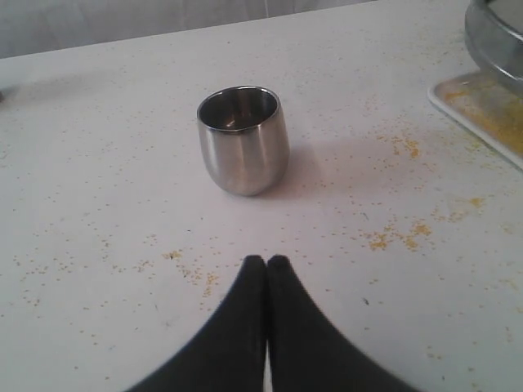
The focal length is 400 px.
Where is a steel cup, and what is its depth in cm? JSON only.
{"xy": [243, 139], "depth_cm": 30.4}
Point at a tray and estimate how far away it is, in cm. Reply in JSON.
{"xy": [482, 110], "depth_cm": 40.2}
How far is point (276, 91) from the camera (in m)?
0.48
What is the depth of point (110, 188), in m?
0.38
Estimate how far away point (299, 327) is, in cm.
7.9
